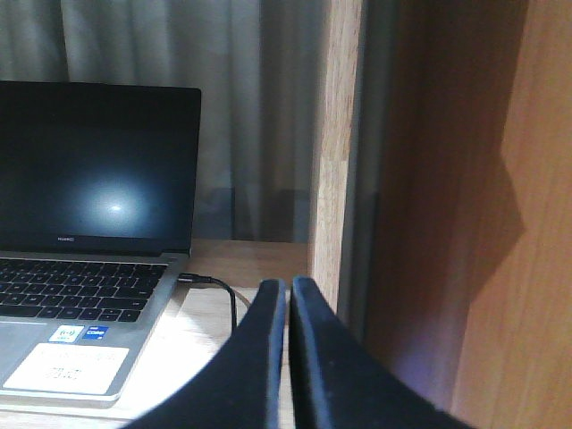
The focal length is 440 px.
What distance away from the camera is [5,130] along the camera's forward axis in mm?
560

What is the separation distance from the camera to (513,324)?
0.37 meters

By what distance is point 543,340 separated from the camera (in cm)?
33.8

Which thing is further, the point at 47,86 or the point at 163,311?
the point at 47,86

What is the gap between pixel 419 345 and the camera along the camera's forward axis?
0.57 meters

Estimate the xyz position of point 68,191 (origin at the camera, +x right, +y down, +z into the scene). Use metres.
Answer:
(-0.271, -0.011, 0.554)

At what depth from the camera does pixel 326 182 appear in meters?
0.28

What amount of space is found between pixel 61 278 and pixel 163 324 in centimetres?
14.2

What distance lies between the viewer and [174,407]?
6.3cm

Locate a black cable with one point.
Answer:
(233, 307)

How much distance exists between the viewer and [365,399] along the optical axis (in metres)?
0.07

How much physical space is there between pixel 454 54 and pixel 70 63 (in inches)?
21.19

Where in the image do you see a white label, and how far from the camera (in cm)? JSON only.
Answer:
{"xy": [67, 366], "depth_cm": 36.0}

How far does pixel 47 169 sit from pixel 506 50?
20.62 inches

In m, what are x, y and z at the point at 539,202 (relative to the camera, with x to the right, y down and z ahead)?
(0.193, 0.002, 0.339)

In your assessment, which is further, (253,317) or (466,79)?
(466,79)

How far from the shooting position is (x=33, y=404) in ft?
1.10

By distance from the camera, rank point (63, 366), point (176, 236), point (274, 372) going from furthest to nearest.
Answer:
point (176, 236) > point (63, 366) > point (274, 372)

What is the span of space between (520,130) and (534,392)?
8.17 inches
